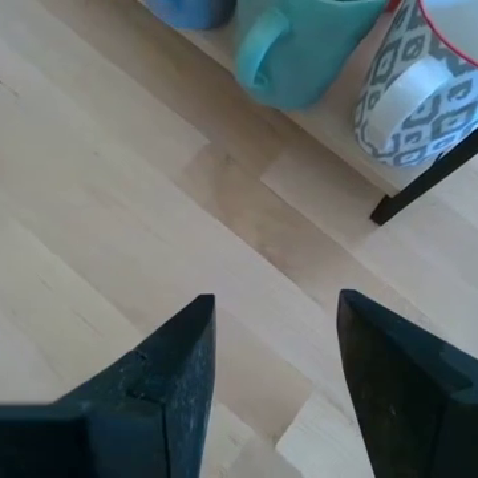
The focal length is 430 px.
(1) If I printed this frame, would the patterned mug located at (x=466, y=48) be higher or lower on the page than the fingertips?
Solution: higher
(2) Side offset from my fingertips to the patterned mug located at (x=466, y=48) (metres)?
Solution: 0.10 metres right
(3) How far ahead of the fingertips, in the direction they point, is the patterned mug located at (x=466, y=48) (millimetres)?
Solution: ~127 millimetres
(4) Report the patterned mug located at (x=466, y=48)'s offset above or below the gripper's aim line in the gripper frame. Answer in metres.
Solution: 0.07 metres up
